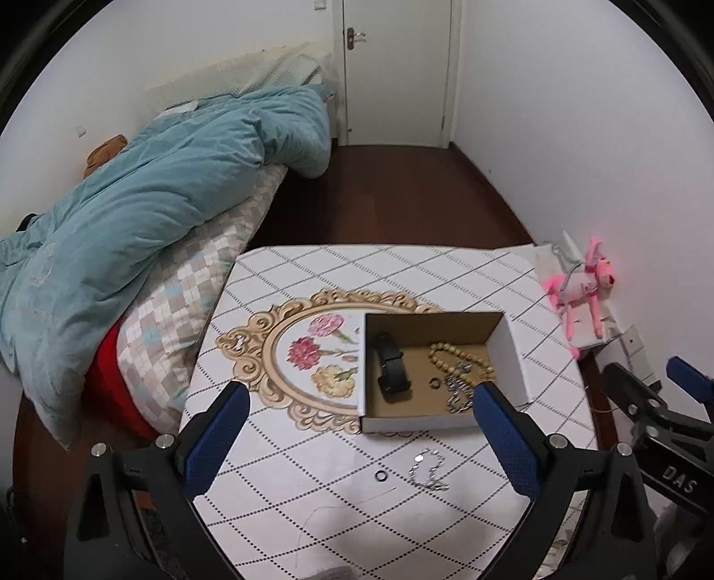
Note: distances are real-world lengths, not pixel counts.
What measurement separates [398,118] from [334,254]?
1.964 m

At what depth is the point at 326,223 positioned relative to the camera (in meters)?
1.282

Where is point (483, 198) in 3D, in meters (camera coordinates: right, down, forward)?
(0.767, -0.647, 1.480)

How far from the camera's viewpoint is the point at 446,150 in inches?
78.91

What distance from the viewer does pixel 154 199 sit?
0.342 metres

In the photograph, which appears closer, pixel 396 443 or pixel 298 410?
pixel 396 443

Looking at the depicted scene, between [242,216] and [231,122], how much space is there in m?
0.249

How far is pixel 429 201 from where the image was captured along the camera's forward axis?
4.662ft

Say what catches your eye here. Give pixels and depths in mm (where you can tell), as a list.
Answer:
- desk [313, 277]: 436 mm
- thin chain [429, 473]
- black band [391, 368]
- small ring [382, 476]

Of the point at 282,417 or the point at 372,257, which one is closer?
the point at 282,417

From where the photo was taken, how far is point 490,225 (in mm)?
1298

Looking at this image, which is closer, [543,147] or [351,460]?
[351,460]

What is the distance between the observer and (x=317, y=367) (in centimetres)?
33.8

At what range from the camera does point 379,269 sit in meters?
0.446

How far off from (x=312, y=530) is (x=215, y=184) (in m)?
0.568

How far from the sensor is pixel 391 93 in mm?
1639

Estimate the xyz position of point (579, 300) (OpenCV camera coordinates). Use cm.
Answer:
(72.1, -0.7, 68.6)

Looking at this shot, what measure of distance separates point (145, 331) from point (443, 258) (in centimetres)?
50.9
